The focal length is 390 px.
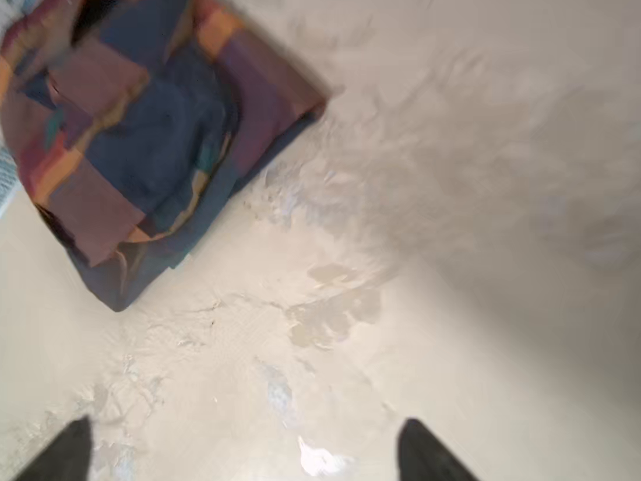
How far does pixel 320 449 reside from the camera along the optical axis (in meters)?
0.227

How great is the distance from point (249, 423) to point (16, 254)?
272 mm

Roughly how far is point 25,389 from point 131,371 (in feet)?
0.356

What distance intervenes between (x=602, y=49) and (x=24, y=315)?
0.443 meters

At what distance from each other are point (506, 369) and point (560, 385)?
2.2cm

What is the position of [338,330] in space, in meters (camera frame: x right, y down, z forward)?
(0.008, 0.049, 0.240)

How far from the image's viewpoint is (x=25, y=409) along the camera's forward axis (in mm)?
281

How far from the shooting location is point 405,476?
0.098 m

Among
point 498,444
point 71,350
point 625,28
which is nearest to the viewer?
point 498,444

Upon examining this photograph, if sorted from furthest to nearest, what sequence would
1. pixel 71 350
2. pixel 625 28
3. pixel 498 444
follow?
1. pixel 71 350
2. pixel 625 28
3. pixel 498 444

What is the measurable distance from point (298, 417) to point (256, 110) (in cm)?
18.2

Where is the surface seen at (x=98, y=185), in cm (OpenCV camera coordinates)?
(-15.0, -3.5, 24.2)

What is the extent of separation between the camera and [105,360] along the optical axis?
274 millimetres

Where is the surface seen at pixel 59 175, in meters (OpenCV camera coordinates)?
(-0.198, -0.046, 0.264)

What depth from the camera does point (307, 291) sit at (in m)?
0.251

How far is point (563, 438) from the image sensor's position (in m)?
0.207

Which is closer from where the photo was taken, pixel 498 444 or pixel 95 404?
pixel 498 444

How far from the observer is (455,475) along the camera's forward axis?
0.269 feet

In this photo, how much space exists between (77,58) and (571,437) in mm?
369

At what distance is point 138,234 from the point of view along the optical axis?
23.8cm

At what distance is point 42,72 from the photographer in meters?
0.287

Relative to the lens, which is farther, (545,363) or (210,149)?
(210,149)

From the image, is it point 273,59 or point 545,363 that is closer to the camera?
point 545,363
